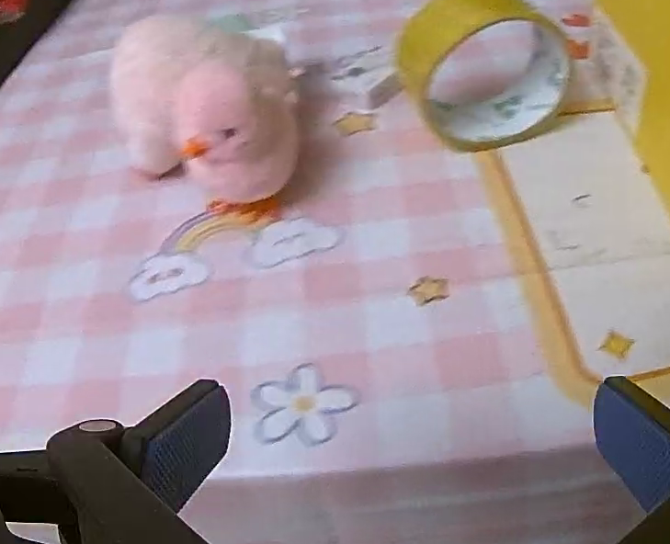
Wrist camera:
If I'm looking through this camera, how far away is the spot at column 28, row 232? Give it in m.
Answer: 0.364 m
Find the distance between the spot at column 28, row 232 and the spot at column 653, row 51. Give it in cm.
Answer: 34.8 cm
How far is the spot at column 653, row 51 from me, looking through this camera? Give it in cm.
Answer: 30.2 cm
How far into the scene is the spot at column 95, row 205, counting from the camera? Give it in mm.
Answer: 373 mm
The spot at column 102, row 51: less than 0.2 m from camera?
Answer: No
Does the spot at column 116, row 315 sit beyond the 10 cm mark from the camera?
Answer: Yes
